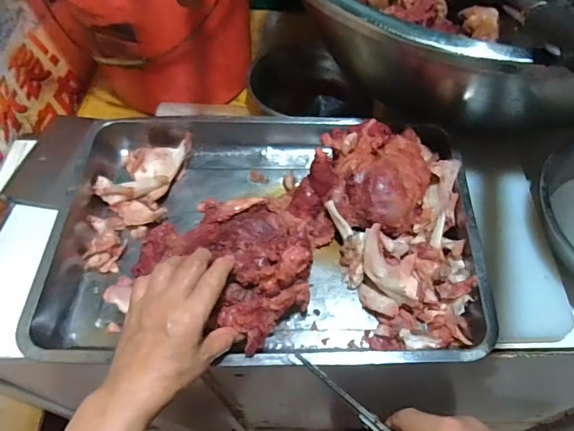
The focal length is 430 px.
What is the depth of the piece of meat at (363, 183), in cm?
53.4
